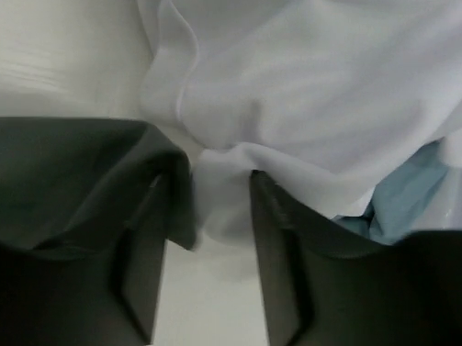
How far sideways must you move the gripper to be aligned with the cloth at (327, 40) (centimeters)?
Probably 4.6 cm right.

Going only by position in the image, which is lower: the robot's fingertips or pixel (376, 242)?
Pixel (376, 242) is lower in the image.

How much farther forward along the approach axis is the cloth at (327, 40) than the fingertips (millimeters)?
37 mm or so.

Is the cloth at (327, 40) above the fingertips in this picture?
Yes.

